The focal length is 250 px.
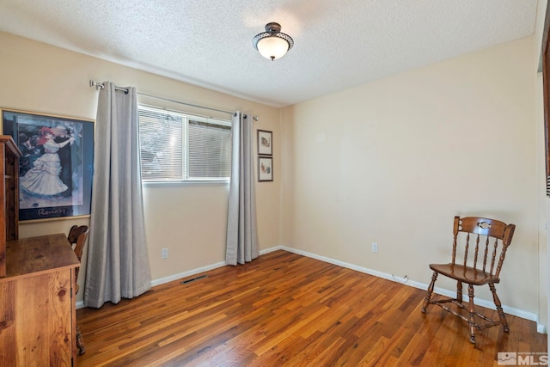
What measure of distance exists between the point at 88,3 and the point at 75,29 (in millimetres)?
447

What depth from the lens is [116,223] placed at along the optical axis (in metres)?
2.50

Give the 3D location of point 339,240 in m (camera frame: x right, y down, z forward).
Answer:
(0.91, 0.81, 3.61)

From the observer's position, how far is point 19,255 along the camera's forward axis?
162 centimetres

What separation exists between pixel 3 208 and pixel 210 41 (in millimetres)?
1876

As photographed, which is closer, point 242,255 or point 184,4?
point 184,4

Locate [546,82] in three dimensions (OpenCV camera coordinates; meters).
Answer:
(1.44, -0.54, 1.34)

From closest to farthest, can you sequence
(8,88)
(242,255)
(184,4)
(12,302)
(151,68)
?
(12,302) → (184,4) → (8,88) → (151,68) → (242,255)

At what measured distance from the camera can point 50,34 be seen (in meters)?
2.14

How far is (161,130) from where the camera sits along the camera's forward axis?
3.03 meters

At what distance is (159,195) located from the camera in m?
2.98

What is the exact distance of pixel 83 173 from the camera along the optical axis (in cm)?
242

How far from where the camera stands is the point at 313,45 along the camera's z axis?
2.34 metres

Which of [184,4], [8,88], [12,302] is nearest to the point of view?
[12,302]

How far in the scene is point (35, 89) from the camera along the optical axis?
222cm

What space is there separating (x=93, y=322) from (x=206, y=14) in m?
2.68

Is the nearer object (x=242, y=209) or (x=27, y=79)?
(x=27, y=79)

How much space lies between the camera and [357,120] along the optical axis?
3.37 metres

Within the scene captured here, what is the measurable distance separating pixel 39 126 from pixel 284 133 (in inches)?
122

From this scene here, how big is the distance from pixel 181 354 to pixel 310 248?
2.53m

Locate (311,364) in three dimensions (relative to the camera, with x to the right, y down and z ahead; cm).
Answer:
(24, 121, 169)

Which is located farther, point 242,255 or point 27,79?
point 242,255

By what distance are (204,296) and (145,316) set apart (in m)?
0.58
